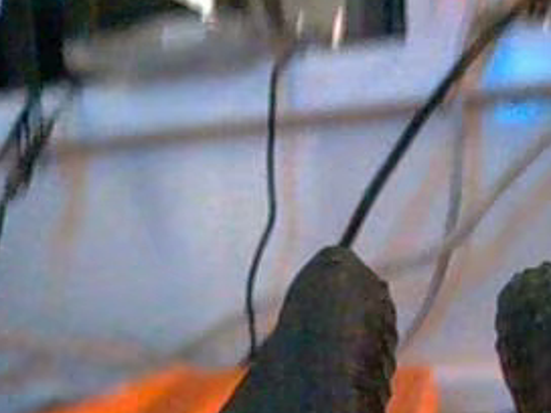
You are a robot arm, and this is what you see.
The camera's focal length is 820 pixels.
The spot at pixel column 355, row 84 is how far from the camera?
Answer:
That's 49.6 centimeters.
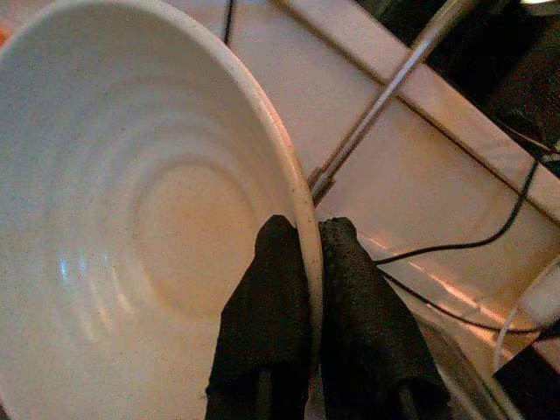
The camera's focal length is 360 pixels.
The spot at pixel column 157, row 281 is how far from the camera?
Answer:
That's 16.1 centimeters.
